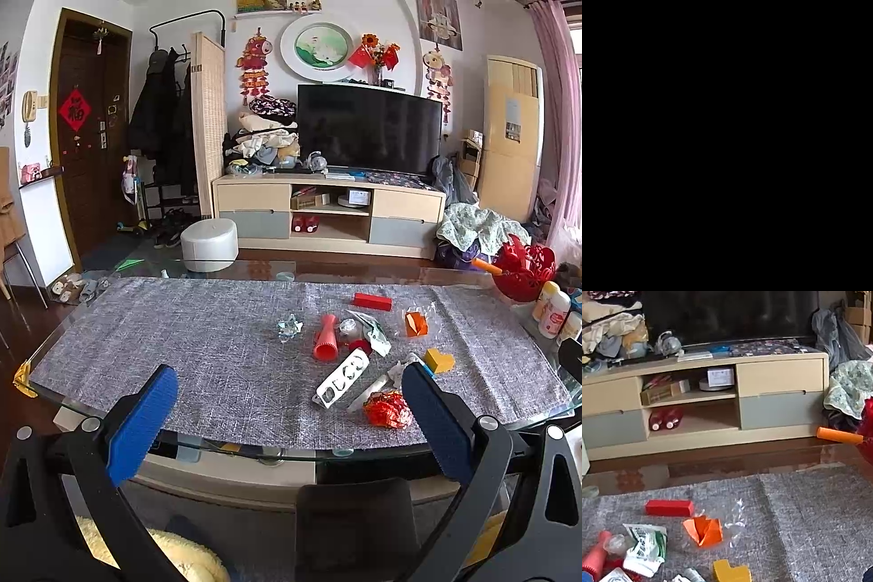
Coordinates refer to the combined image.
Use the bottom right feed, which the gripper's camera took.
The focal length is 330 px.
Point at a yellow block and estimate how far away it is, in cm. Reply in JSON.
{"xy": [731, 575], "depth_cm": 38.6}
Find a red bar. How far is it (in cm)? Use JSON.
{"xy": [669, 507], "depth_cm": 53.6}
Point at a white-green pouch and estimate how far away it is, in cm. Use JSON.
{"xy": [645, 548], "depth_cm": 42.7}
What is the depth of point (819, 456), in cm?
68.7
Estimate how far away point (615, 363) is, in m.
1.745
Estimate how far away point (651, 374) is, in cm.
167.9
